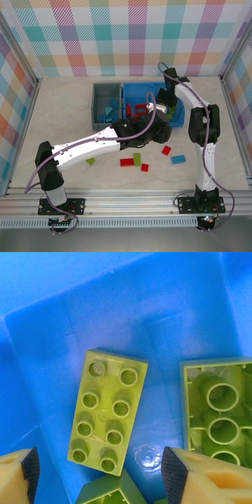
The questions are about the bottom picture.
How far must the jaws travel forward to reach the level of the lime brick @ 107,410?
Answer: It's 2.4 cm.
